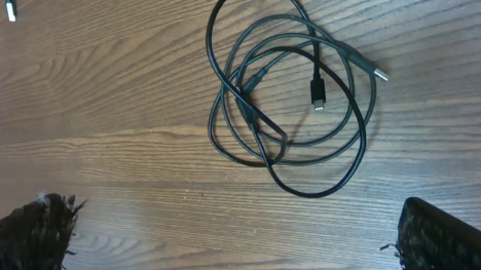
Measured left/right from the fingertips, the small plug at (318,87) sits seven centimetres to the right.
In the pointing direction, the distance still to close between the jaws and the small plug at (318,87) is twenty-one centimetres.
